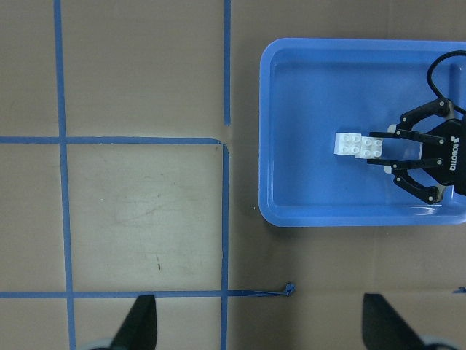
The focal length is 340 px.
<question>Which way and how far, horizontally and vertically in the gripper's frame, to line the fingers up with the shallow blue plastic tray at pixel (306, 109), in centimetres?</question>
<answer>9 cm right, 12 cm up.</answer>
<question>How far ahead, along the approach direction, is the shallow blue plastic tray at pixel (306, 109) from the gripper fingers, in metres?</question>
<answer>0.36 m.</answer>
